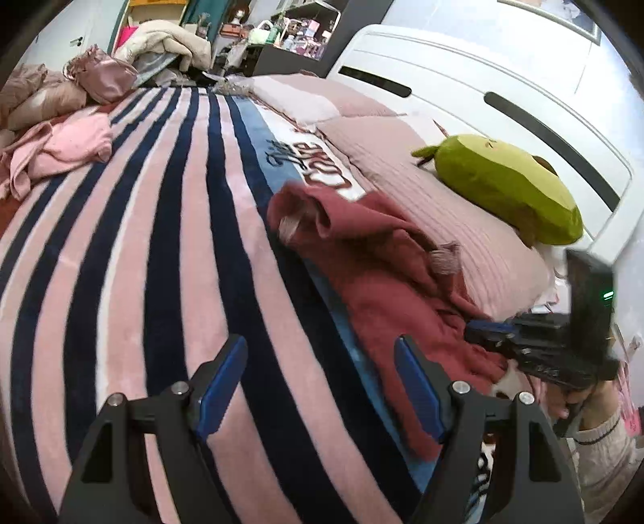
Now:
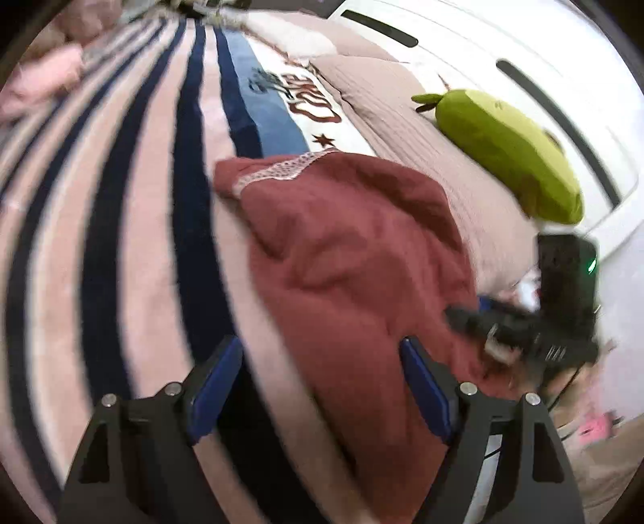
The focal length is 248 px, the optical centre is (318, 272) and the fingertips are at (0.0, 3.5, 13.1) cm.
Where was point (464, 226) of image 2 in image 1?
[466, 267]
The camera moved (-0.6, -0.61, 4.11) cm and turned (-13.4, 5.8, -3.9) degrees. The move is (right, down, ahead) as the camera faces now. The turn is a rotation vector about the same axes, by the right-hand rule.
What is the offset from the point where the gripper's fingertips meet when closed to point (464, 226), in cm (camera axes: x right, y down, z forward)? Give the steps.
Match in image 1: (466, 267)
Lens distortion: noticeable, but triangulation still works here
Without the rotation = (466, 267) rotated by (13.4, -5.8, 3.9) degrees = (439, 219)
Disparity in x = 439 - 464 = -25 px
Pixels from centre = 439 - 318 = 121 px
Depth = (focal length × move right - pixels from centre × move ahead) / disparity = (248 × (-0.6) - 121 × 4.11) / (-25) = (-148.8 - 497.31) / (-25) = -646.11 / (-25) = 25.8 cm
Right of the camera ≈ 17.6 cm
Down from the camera ≈ -5.6 cm
Offset = (right, down, depth) - fingertips = (17.6, -5.6, 25.8) - (0.0, 3.5, 13.1) = (17.6, -9.1, 12.7) cm
Is that point where the fingertips would close? no
